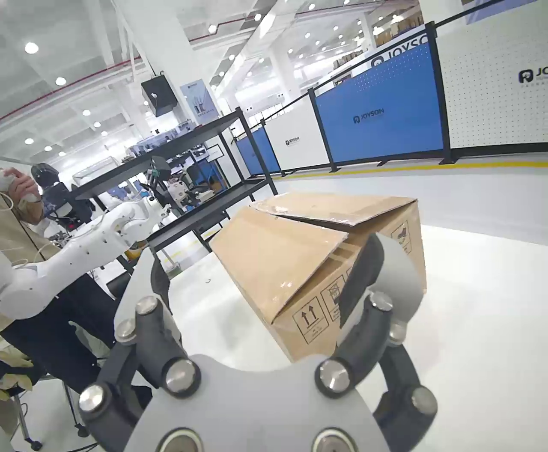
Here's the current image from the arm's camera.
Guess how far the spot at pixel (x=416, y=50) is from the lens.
I'd say 1.61 meters.
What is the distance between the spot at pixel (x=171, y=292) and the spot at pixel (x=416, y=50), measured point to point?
My estimate is 2.59 meters.
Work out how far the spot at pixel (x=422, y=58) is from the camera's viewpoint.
Close to 1.61 meters.
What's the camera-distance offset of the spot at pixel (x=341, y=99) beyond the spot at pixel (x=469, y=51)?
I'd say 1.07 meters.
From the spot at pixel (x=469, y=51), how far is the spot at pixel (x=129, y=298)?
About 2.50 meters apart.
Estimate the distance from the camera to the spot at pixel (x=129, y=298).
Its depth is about 0.09 meters.
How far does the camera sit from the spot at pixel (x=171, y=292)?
Looks like 0.71 meters.
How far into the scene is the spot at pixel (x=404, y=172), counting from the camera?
It's 2.12 meters away.
